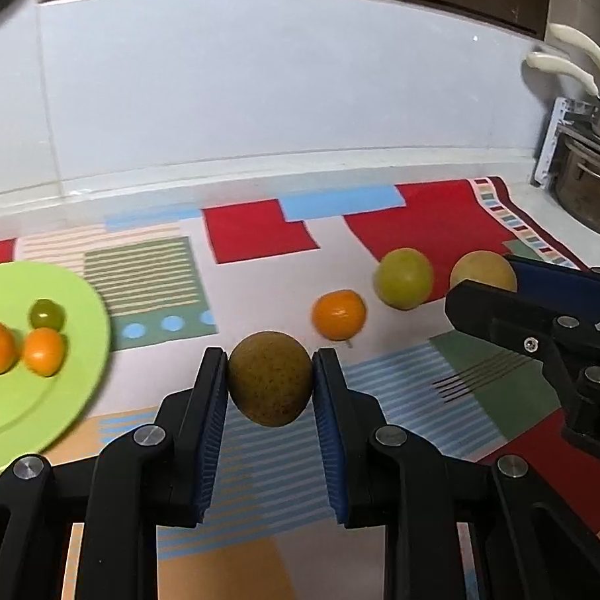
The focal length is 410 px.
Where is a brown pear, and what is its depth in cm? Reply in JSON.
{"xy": [268, 382], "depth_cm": 10.7}
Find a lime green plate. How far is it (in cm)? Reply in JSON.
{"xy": [75, 336], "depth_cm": 27.3}
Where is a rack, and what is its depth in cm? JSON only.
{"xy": [552, 142], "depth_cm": 53.3}
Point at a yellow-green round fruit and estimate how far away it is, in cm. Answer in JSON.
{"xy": [402, 279], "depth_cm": 31.3}
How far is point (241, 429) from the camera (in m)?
0.236
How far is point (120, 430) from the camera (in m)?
0.227
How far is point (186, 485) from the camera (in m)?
0.069
